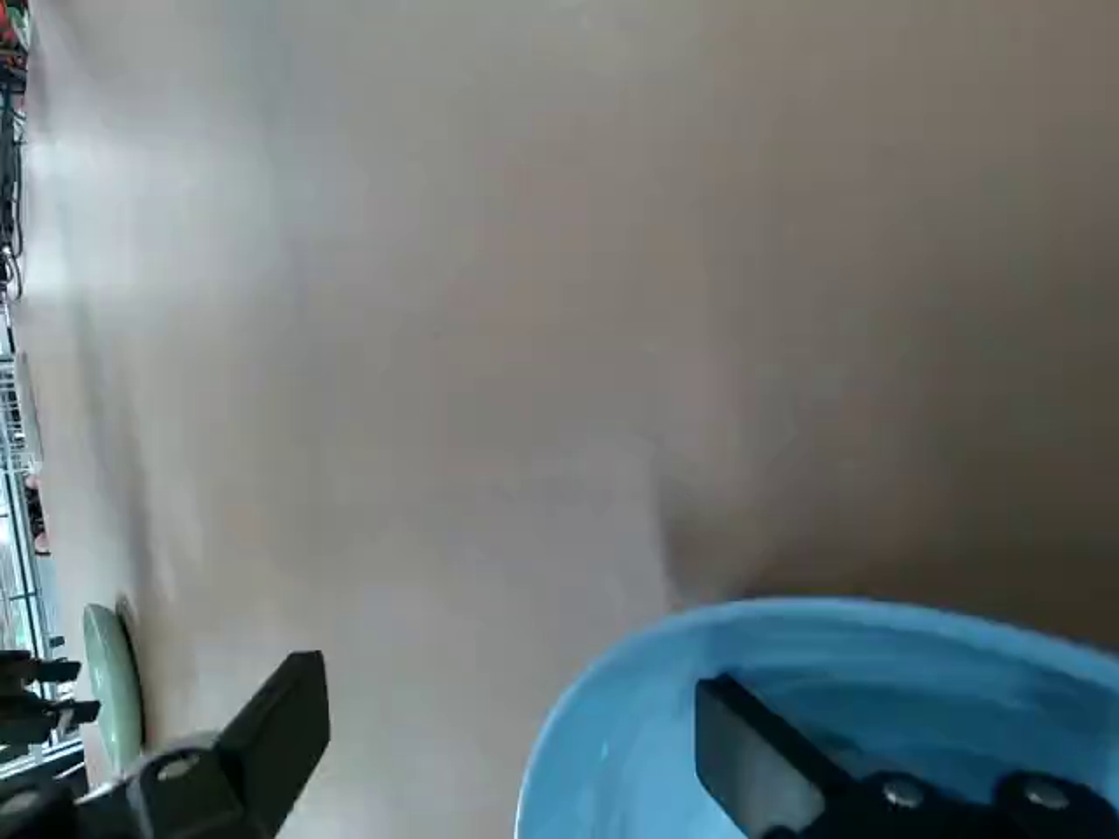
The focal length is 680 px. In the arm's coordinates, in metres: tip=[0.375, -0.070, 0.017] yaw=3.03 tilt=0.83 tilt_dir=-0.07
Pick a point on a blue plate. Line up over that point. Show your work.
Blue plate: pixel (957, 700)
Where the gripper would land: (597, 627)
Offset right in the image ≈ 0.083 m
Offset up in the image ≈ 0.016 m (measured parallel to the ground, though from here the point appears below the landing spot)
Image right, in the arm's axes = (cos(yaw), sin(yaw)) = (cos(3.03), sin(3.03)) = (-0.994, 0.111)
Image up, in the arm's axes = (-sin(yaw), cos(yaw)) = (-0.111, -0.994)
Move = offset right × image right + offset up × image up = 0.083 × (-0.994, 0.111) + 0.016 × (-0.111, -0.994) = (-0.084, -0.007) m
New position = tip + move = (0.375, -0.070) + (-0.084, -0.007) = (0.291, -0.077) m
Distance to move = √((-0.084)² + (-0.007)²) = 0.084 m
Lined up already (within 0.02 m)? 0.084 ≥ 0.02, so no
